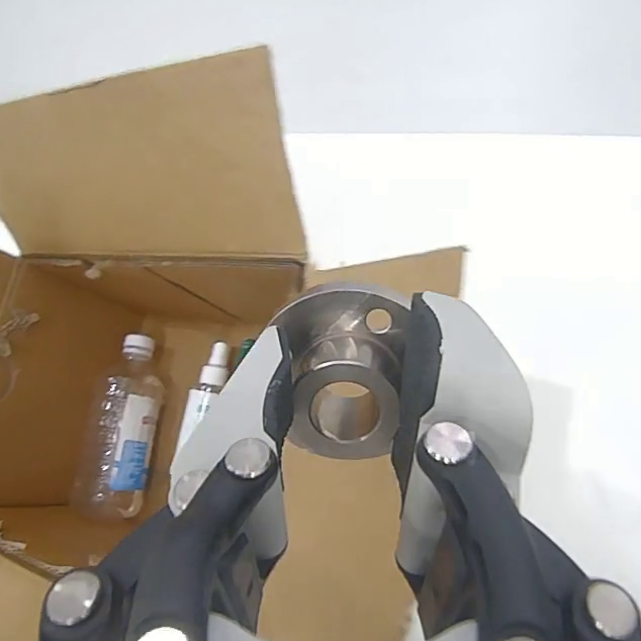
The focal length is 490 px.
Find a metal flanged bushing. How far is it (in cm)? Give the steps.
Pixel: (347, 333)
Opposite edges: (326, 456), (343, 283)
Apparent span = sqrt((343 - 326)**2 + (456 - 283)**2) = 174 px
Real span ~ 4.7 cm
Distance from the camera = focal length * real span / apparent span = 490 * 4.7 / 174 = 13.2 cm
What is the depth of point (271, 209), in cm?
29.3
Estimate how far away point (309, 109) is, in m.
1.37
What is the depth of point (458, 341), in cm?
10.6
